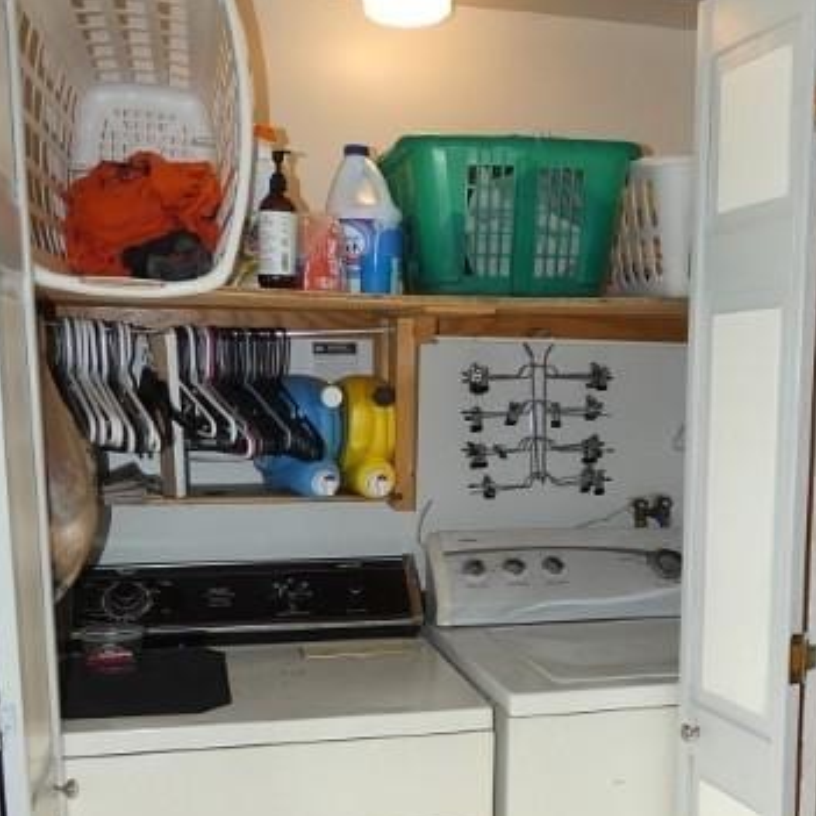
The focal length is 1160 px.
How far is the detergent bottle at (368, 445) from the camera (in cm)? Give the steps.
Edges: (369, 375), (369, 501)
True size ≈ 26.6 cm
Size in pixels = 501 - 375 = 126 px
Distance from the camera = focal length · true size / size in pixels = 1160 · 26.6 / 126 = 244.9 cm
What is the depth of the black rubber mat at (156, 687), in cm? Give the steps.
Edges: (60, 686), (228, 676)
True size ≈ 30.2 cm
Size in pixels = √((228 - 60)² + (686 - 676)²) = 168 px
Distance from the camera = focal length · true size / size in pixels = 1160 · 30.2 / 168 = 208.5 cm
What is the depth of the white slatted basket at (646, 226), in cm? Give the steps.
Edges: (655, 155), (646, 296)
True size ≈ 28.2 cm
Size in pixels = √((655 - 646)² + (296 - 155)²) = 141 px
Distance from the camera = focal length · true size / size in pixels = 1160 · 28.2 / 141 = 232.0 cm
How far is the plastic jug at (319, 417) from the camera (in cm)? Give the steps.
Edges: (290, 374), (339, 462)
True size ≈ 21.2 cm
Size in pixels = √((339 - 290)² + (462 - 374)²) = 101 px
Distance from the camera = focal length · true size / size in pixels = 1160 · 21.2 / 101 = 243.5 cm
